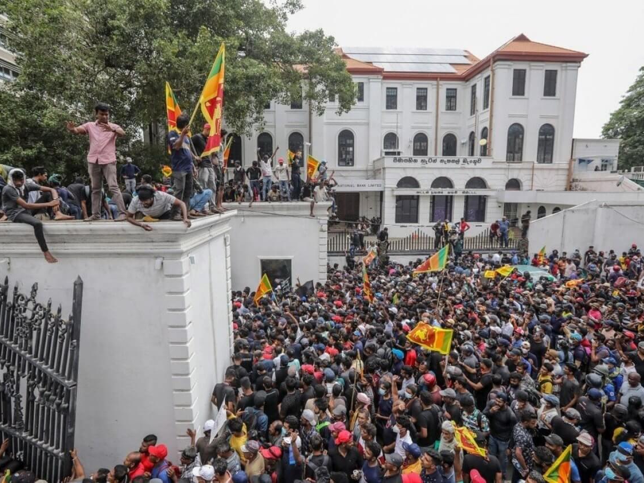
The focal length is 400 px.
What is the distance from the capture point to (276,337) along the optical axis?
26.0 ft

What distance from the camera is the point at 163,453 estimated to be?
16.8 feet

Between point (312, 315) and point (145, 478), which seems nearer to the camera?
point (145, 478)

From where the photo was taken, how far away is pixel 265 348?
7845mm

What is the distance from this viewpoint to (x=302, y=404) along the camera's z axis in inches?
238

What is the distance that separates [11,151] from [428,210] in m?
23.0

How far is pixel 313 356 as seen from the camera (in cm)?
739

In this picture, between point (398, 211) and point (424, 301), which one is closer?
point (424, 301)

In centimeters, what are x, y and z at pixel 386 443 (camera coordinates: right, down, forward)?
(93, 291, 581)

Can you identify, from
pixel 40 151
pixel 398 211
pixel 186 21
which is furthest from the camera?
pixel 398 211

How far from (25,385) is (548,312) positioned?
1068 centimetres

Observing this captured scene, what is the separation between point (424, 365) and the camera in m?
6.75

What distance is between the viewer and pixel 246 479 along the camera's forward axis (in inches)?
185

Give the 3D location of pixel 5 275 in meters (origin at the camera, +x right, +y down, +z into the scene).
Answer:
(-4.48, 0.48, 5.71)

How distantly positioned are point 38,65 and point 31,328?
44.7 ft

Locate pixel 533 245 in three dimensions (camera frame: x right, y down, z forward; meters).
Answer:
(11.26, 0.21, 21.44)

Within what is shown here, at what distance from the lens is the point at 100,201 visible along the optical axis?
6.24 meters

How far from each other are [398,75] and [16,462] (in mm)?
33683

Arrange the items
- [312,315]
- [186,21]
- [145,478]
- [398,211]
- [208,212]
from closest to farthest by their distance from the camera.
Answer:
[145,478] → [208,212] → [312,315] → [186,21] → [398,211]

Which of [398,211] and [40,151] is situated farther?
[398,211]

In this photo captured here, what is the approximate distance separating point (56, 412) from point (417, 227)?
80.8 ft

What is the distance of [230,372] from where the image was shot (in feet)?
23.4

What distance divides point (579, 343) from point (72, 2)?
2023cm
